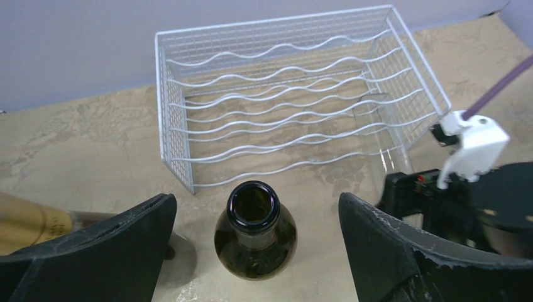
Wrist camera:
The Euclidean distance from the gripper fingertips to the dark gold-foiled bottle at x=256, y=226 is 1.6 centimetres.
